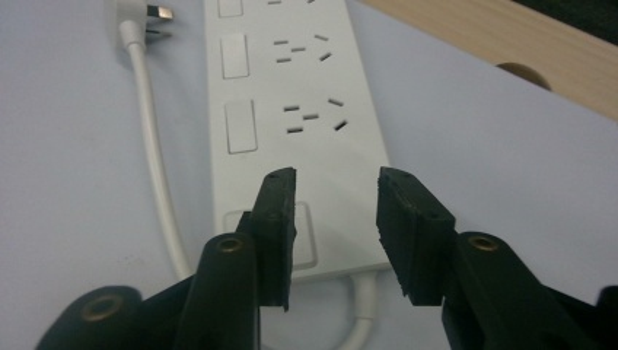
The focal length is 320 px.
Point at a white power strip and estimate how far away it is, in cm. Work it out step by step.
Pixel: (292, 113)
Edges: (210, 141), (381, 135)
Size in the image = sqrt((381 - 210)**2 + (141 - 135)**2) = 171 px
True size ~ 8.4 cm
Distance = focal length * true size / size in the image = 320 * 8.4 / 171 = 15.7 cm
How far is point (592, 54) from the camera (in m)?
0.24
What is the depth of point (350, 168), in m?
0.15
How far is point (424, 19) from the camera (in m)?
0.25
